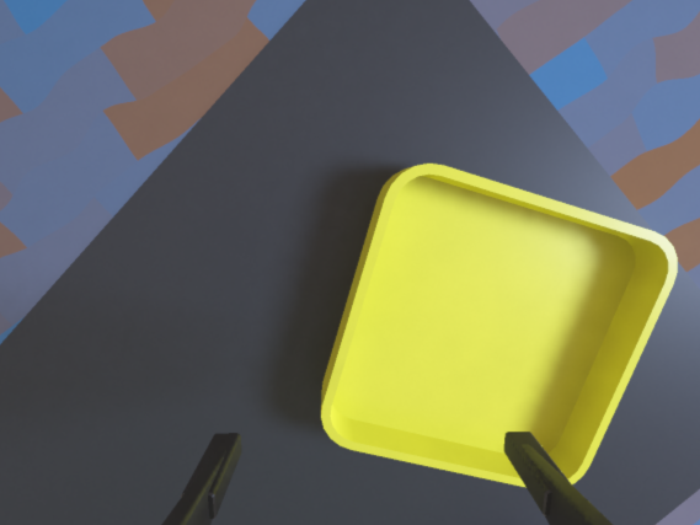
**Question:** Estimate the distance between the camera and the tray located at x=490, y=325. Use cm. A rough figure will do. Reply in plain English.
**Answer:** Along the camera's viewing axis, the tray located at x=490, y=325 is 21cm out.

**Question:** Need depth of the spot at pixel x=57, y=421 from the camera. Use cm. A rough figure will do. Reply in plain English.
**Answer:** The range from the camera to the spot at pixel x=57, y=421 is 20cm.

**Question:** The spot at pixel x=400, y=132 closer than 10cm to the lens? Answer yes or no.
**Answer:** No

**Question:** Using depth, how far is the spot at pixel x=313, y=264 from the spot at pixel x=84, y=154 in cm? A rough figure will do. Reply in plain English.
**Answer:** Taking depth into account, the spot at pixel x=313, y=264 and the spot at pixel x=84, y=154 are 12cm apart.

**Question:** i need the depth for the spot at pixel x=313, y=264
Use cm. A rough figure will do. Reply in plain English.
**Answer:** Looking through the camera, the spot at pixel x=313, y=264 is about 20cm away.

**Question:** Which is closer to where the photo was taken from, the spot at pixel x=54, y=229 or the spot at pixel x=449, y=442? Reply in plain English.
**Answer:** In the depth comparison of the spot at pixel x=54, y=229 and the spot at pixel x=449, y=442, the closer one is the spot at pixel x=54, y=229.

